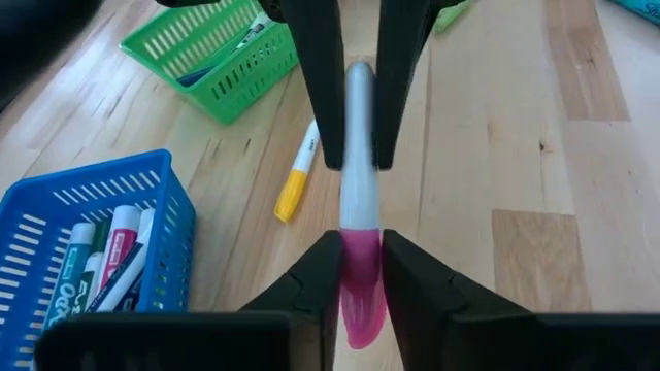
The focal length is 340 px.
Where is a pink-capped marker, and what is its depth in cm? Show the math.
Position in the image: (363, 294)
Edge pixels: (349, 66), (365, 346)
Size in the image = √((365 − 349)² + (346 − 66)²) = 280 px
Physical size ≈ 8.8 cm
Distance from the camera = focal length × physical size / size in the image = 340 × 8.8 / 280 = 10.7 cm
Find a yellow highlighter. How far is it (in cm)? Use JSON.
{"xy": [294, 187], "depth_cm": 23.0}
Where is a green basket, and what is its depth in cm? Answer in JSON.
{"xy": [189, 39], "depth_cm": 31.6}
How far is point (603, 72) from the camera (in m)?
0.244
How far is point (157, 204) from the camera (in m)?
0.184
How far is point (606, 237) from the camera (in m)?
0.186
